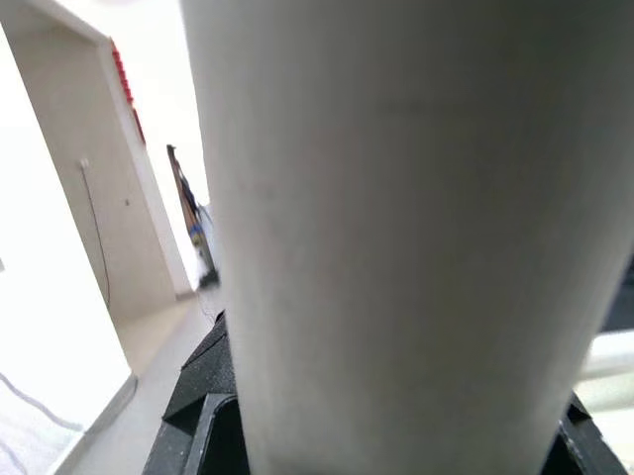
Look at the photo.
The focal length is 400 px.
**Question:** Camera distance of the thick white table leg at (396, 197)? Answer in inches. A rough figure will do.
**Answer:** 2 inches

**Question:** Where along the depth axis is pixel (301, 310), counting from the camera? Answer in inches. A rough figure will do.
**Answer:** 2 inches

**Question:** Range to pixel (332, 231)? Answer in inches. A rough figure will do.
**Answer:** 2 inches

**Question:** Depth reading at pixel (393, 193)? Answer in inches. A rough figure will do.
**Answer:** 2 inches

**Question:** What's the z-distance of pixel (498, 371) from the camera? Answer in inches. A rough figure will do.
**Answer:** 2 inches

**Question:** From where this photo was taken, how far away is pixel (417, 265)? Answer in inches. A rough figure will do.
**Answer:** 2 inches

**Question:** What depth does the camera see pixel (533, 221) at? Answer in inches. A rough figure will do.
**Answer:** 2 inches

